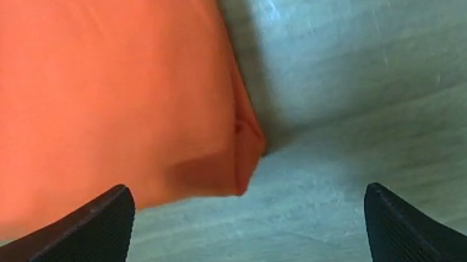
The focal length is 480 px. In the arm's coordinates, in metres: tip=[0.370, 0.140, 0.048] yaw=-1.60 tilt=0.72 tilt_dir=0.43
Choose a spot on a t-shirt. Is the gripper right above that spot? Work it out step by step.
T-shirt: pixel (43, 20)
Going straight down, the gripper lands at: (281, 165)
Gap right in the image: about -0.088 m
Gap up in the image: about 0.053 m
Image right, in the arm's axes = (cos(yaw), sin(yaw)) = (cos(-1.60), sin(-1.60)) = (-0.029, -1.000)
Image up, in the arm's axes = (-sin(yaw), cos(yaw)) = (1.000, -0.029)
Move = gap right * image right + gap up * image up = -0.088 * (-0.029, -1.000) + 0.053 * (1.000, -0.029) = (0.056, 0.086) m
Target = tip + move = (0.370, 0.140) + (0.056, 0.086) = (0.426, 0.226) m
Distance to move = sqrt(0.056^2 + 0.086^2) = 0.103 m
Lined up (within 0.02 m)? 0.103 >= 0.02, so no
